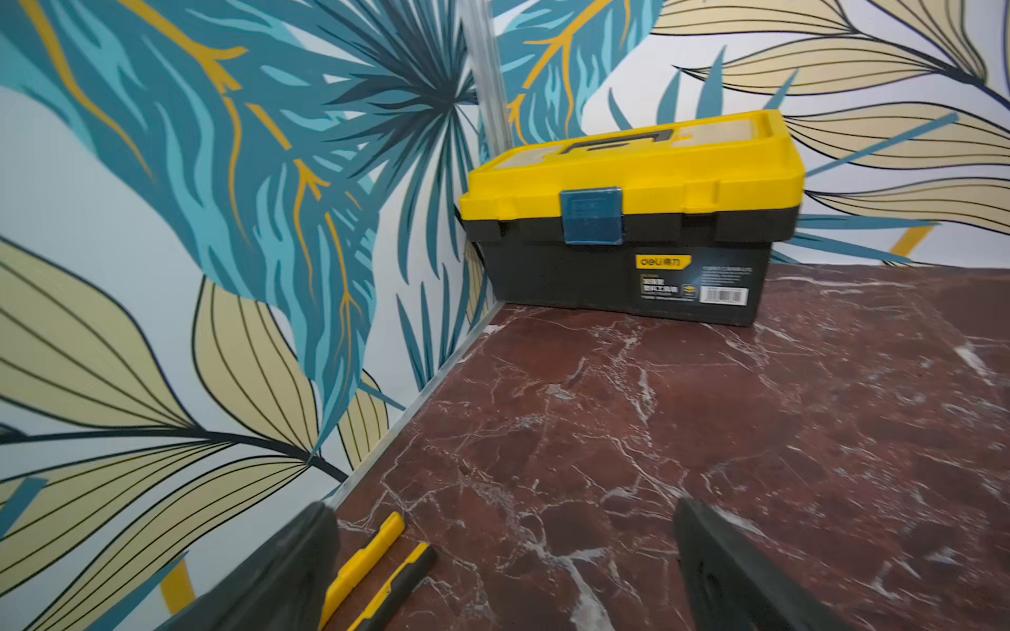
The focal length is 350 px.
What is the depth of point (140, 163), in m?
0.23
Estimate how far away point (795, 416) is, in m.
0.29
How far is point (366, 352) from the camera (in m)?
0.40
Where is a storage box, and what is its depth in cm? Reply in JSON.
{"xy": [633, 222], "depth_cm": 36.4}
